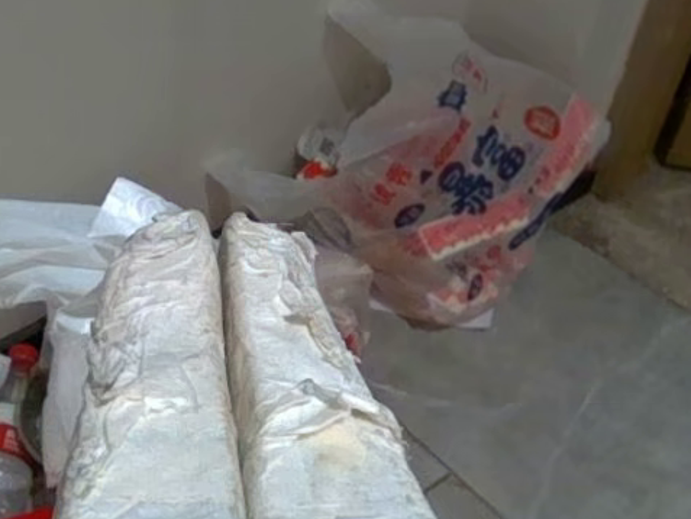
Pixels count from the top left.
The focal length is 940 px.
- Which has the lower depth value, the printed sack seen at (464, 196) or point (687, 251)?
- The printed sack seen at (464, 196).
- Which has the lower depth value, point (89, 57) or point (510, 183)?
- Point (89, 57).
- Which has the lower depth value, point (302, 97) or point (90, 13)?
- Point (90, 13).
- depth from camera for point (429, 42)
[cm] Roughly is fine.
- 104 centimetres.
